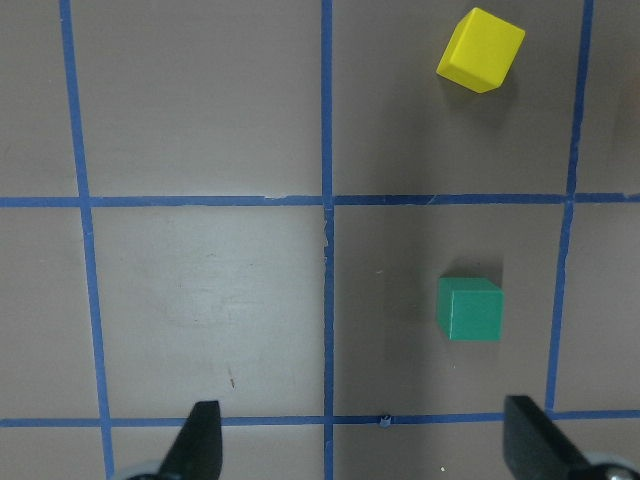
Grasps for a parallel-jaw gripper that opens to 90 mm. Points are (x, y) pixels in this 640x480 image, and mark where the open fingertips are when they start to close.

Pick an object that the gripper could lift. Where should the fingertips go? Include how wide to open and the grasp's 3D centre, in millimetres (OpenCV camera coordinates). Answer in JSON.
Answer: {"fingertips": [[439, 336], [494, 273]], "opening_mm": 82, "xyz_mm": [142, 63, 460]}

